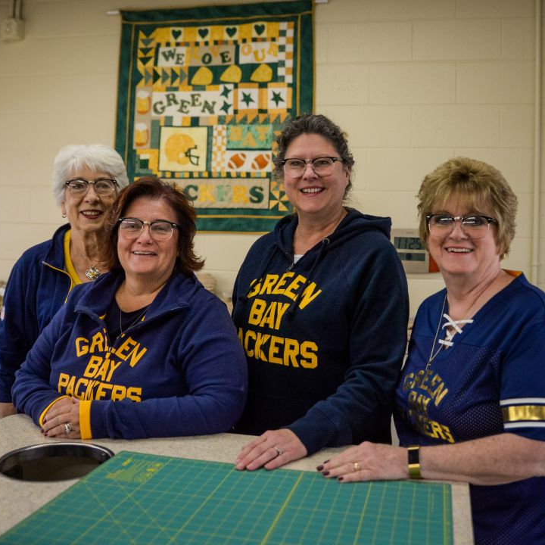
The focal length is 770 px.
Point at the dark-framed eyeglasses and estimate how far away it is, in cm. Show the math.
Pixel: (466, 221)
Edges: (428, 222), (496, 222)
Apparent size = 496 - 428 = 68 px
Actual size ≈ 13.0 cm
Depth = focal length · actual size / apparent size = 770 · 13.0 / 68 = 147.2 cm
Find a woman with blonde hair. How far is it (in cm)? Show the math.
Pixel: (483, 372)
Edges: (462, 157), (497, 541)
Apparent size = √((497 - 462)² + (541 - 157)²) = 386 px
Actual size ≈ 66.8 cm
Depth = focal length · actual size / apparent size = 770 · 66.8 / 386 = 133.3 cm
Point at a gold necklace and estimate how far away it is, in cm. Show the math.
Pixel: (435, 335)
Edges: (428, 369), (446, 294)
Apparent size = √((446 - 428)² + (369 - 294)²) = 77 px
Actual size ≈ 14.5 cm
Depth = focal length · actual size / apparent size = 770 · 14.5 / 77 = 145.0 cm
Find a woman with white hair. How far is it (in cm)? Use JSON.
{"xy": [57, 257], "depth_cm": 193.3}
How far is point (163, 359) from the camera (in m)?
1.47
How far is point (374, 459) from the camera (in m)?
1.23
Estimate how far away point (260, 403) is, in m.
1.61
